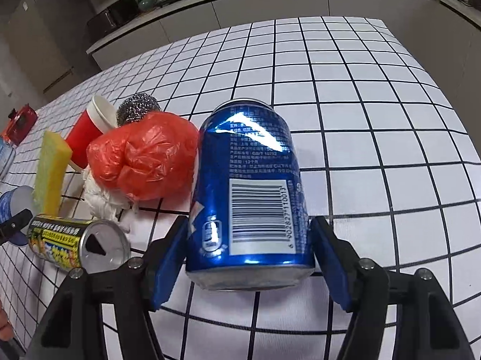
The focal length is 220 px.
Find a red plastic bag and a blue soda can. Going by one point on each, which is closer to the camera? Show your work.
Red plastic bag: pixel (145, 157), depth ≈ 14.3 cm
Blue soda can: pixel (248, 221), depth ≈ 9.0 cm
Compare the depths: 9.0 < 14.3
Closer: blue soda can
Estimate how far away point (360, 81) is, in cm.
20.3
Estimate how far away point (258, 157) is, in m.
0.107
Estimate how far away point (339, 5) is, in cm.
105.4
